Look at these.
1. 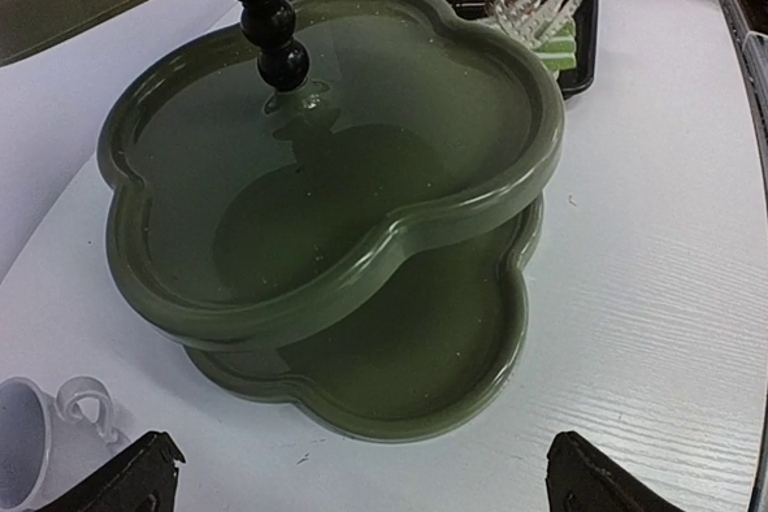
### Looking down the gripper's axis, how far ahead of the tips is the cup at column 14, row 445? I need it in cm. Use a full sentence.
The cup at column 14, row 445 lies ahead of the gripper tips, along the gripper axis, by 6.7 cm.

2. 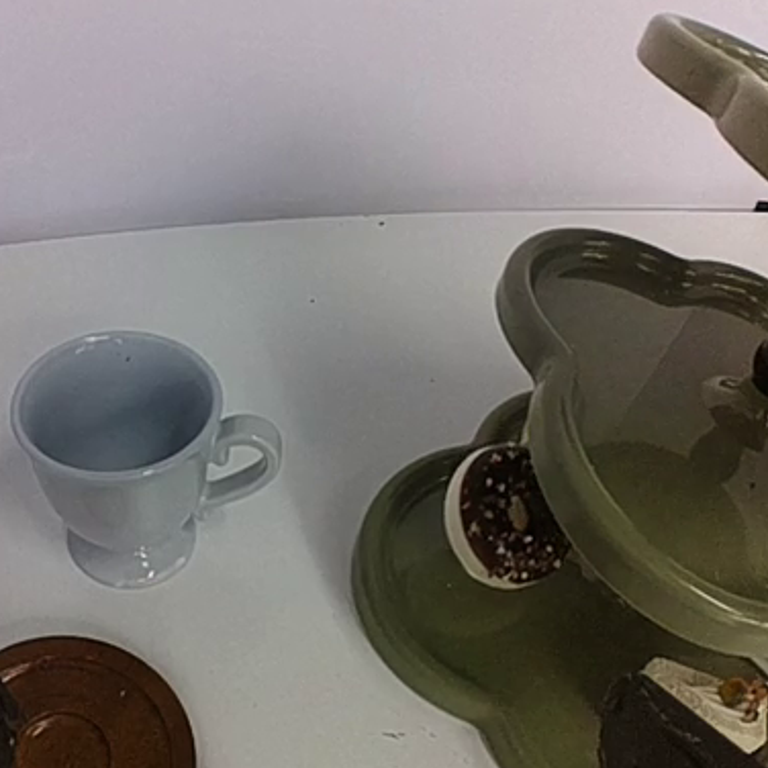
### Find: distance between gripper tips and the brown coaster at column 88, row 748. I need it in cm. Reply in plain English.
Distance from the fingertips to the brown coaster at column 88, row 748: 20.1 cm.

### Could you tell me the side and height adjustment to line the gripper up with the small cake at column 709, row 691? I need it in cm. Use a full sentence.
Getting the TCP in line with the small cake at column 709, row 691 takes 17.6 cm right and 14.9 cm down.

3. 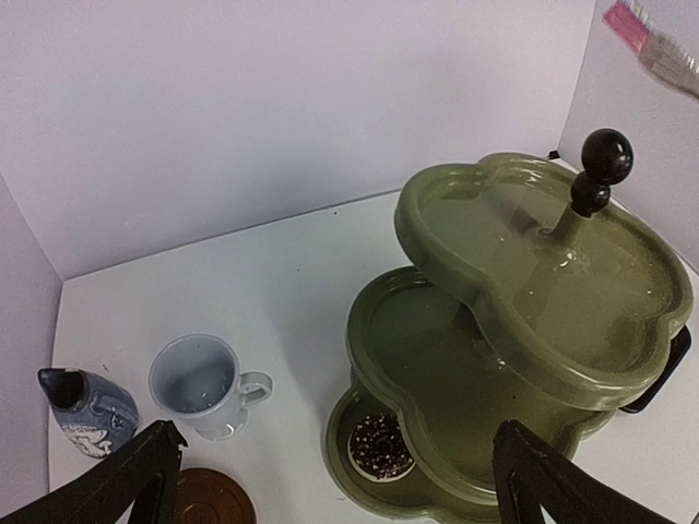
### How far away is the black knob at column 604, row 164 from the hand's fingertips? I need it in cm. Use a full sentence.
Distance from the claw tips to the black knob at column 604, row 164 is estimated at 17.4 cm.

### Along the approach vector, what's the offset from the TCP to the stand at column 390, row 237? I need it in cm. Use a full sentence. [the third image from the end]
Looking down the gripper's axis, the fingertips are behind the stand at column 390, row 237 by 7.2 cm.

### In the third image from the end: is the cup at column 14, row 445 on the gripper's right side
No

